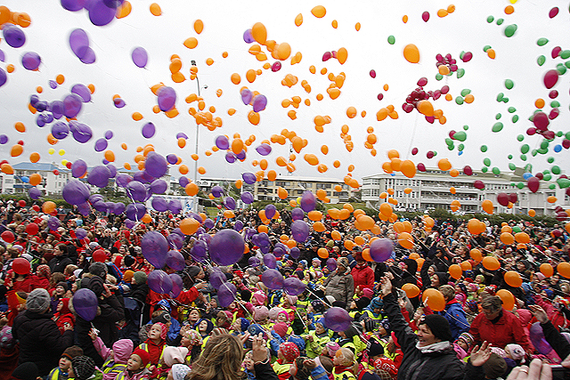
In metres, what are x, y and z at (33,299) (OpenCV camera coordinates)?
(-2.16, 0.94, 2.87)

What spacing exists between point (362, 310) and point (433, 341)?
2.25 m

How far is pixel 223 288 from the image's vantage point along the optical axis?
3787 millimetres

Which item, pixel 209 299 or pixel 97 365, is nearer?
pixel 97 365

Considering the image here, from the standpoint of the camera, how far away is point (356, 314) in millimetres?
4266

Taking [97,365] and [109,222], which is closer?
[97,365]

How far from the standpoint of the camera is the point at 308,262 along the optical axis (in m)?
7.87

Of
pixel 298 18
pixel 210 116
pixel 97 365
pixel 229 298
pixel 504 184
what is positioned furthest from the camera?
pixel 504 184

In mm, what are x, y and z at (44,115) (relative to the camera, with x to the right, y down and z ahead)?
(-4130, -1282, 5723)

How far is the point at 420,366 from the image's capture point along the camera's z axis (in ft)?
7.26

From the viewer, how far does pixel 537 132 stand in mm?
5418

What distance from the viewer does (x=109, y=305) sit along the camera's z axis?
136 inches

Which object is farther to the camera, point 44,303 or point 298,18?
point 298,18

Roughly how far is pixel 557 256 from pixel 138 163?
899 centimetres

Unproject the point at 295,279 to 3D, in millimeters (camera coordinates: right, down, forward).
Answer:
(126, 1103, 4094)

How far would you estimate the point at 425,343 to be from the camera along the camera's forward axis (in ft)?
7.39

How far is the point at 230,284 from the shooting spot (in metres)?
3.95

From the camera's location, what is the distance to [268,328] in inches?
140

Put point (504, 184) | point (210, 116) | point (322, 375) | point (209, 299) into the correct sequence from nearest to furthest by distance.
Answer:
point (322, 375), point (209, 299), point (210, 116), point (504, 184)

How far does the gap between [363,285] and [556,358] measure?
8.34 feet

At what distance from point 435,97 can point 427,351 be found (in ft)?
17.7

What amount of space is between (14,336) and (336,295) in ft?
12.0

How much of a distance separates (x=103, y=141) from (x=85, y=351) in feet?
14.2
